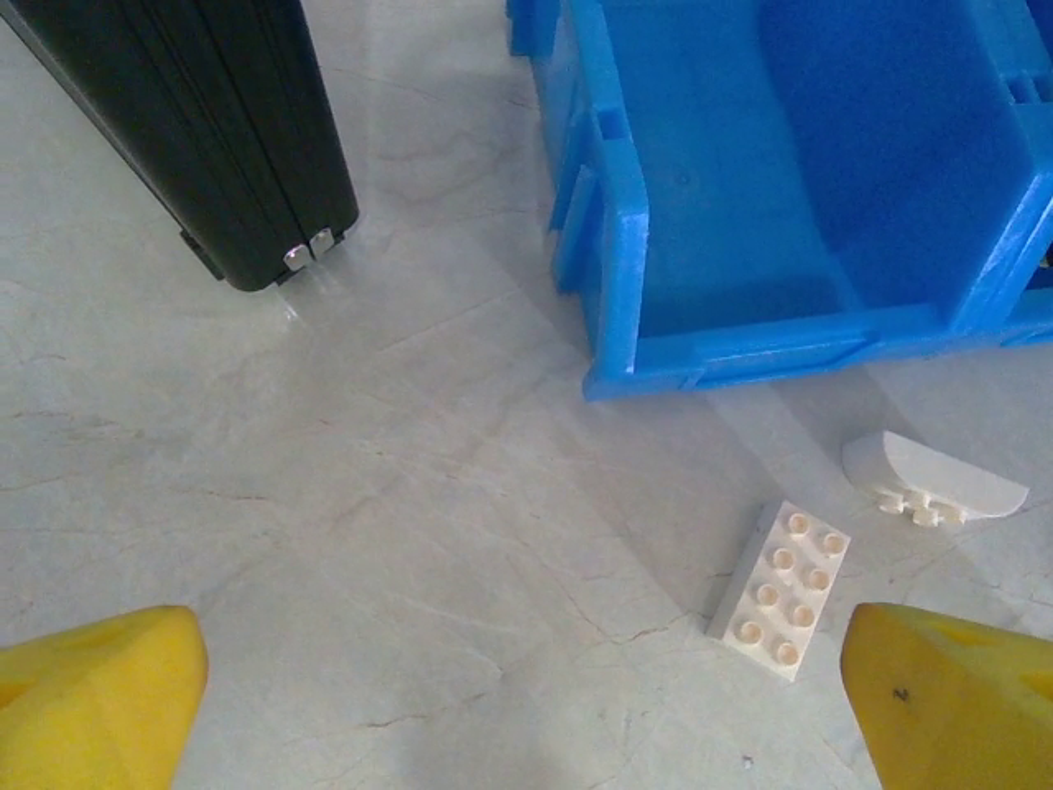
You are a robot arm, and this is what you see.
- viewer distance to the cream lego at (x=785, y=590) (metres): 0.256
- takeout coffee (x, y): Takeout coffee not visible.
